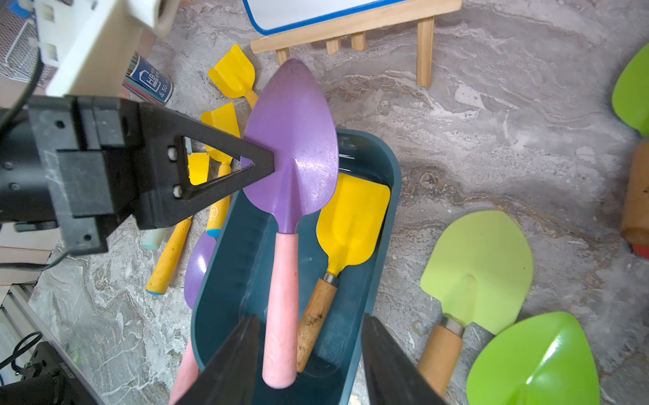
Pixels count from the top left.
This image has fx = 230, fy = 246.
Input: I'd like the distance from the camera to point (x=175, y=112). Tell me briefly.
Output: Looking through the camera, point (x=175, y=112) is about 12.6cm away.
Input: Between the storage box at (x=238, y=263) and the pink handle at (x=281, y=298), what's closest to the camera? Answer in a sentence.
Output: The nearer to the camera, of the storage box at (x=238, y=263) and the pink handle at (x=281, y=298), is the pink handle.
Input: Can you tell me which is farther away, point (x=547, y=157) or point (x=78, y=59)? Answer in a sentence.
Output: When point (x=547, y=157) and point (x=78, y=59) are compared by camera distance, the farther is point (x=547, y=157).
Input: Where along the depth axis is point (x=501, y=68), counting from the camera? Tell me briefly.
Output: The depth of point (x=501, y=68) is 24.6cm.
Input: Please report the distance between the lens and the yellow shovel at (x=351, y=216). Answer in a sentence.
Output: Measured from the camera, the yellow shovel at (x=351, y=216) is 24.8cm away.
